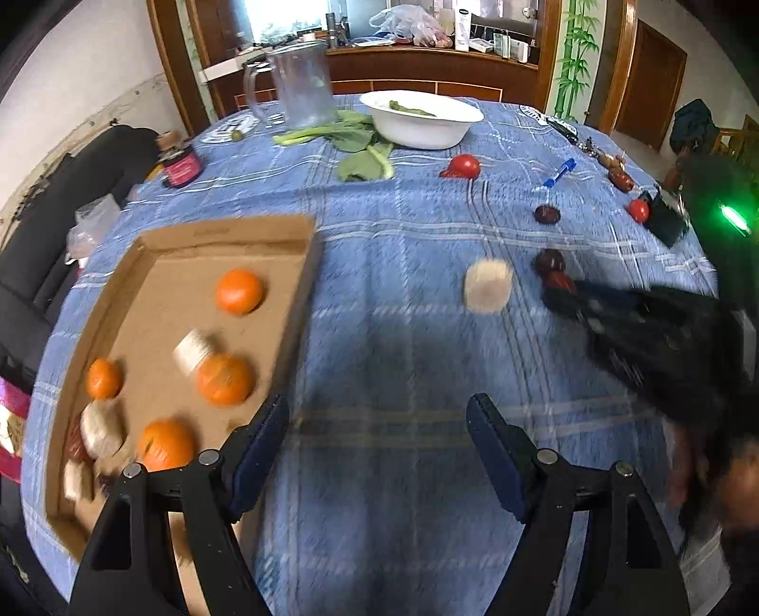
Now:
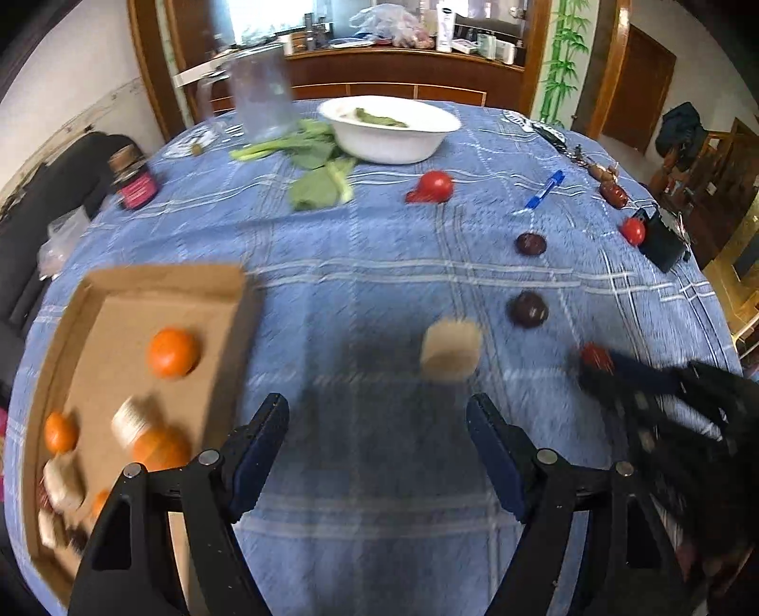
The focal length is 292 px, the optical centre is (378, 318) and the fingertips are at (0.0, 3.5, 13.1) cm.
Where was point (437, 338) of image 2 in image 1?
[476, 274]
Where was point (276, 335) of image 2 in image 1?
[337, 278]
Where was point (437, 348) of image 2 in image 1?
[476, 282]
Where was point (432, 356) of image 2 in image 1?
[472, 288]
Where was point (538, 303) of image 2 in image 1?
[557, 256]
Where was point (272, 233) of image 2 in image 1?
[325, 201]
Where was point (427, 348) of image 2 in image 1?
[468, 284]
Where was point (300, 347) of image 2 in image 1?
[359, 286]
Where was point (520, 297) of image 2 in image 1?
[540, 253]
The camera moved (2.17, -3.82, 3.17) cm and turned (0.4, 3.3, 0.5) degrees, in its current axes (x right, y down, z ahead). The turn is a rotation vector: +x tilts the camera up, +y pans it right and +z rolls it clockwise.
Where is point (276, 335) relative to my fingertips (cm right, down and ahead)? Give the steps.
Match in image 1: (337, 278)
Lens distortion: small
Without the rotation = (337, 278) rotated by (-0.4, -3.3, -0.5) degrees = (319, 280)
Disparity in y = 280 - 335 = -55 px
Pixels from centre = 280 - 318 = -38 px
Depth = (focal length * move down - pixels from centre * move ahead) / disparity = (292 * (-3.82) - (-38) * 3.17) / (-55) = (-1115.44 - (-120.46)) / (-55) = -994.98 / (-55) = 18.1 cm
Right of the camera ≈ -6.6 cm
Down from the camera ≈ 1.1 cm
Offset = (right, down, depth) - fingertips = (-6.6, 1.1, 18.1) - (0.0, 3.5, 13.1) = (-6.6, -2.4, 5.0) cm
Between the fingers? no
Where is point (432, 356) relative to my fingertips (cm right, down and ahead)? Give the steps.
Match in image 1: (472, 288)
Lens distortion: small
Without the rotation = (472, 288) rotated by (-0.4, -3.3, -0.5) degrees = (453, 290)
Disparity in y = 290 - 356 = -66 px
Pixels from centre = 290 - 318 = -28 px
Depth = (focal length * move down - pixels from centre * move ahead) / disparity = (292 * (-3.82) - (-28) * 3.17) / (-66) = (-1115.44 - (-88.76)) / (-66) = -1026.68 / (-66) = 15.6 cm
Right of the camera = (x - centre x) * depth / focal length = (432 - 378) * 15.6 / 292 = 2.9 cm
Down from the camera = (y - centre y) * depth / focal length = (356 - 318) * 15.6 / 292 = 2.0 cm
Offset = (right, down, depth) - fingertips = (2.9, 2.0, 15.6) - (0.0, 3.5, 13.1) = (2.9, -1.5, 2.5) cm
Between the fingers? no
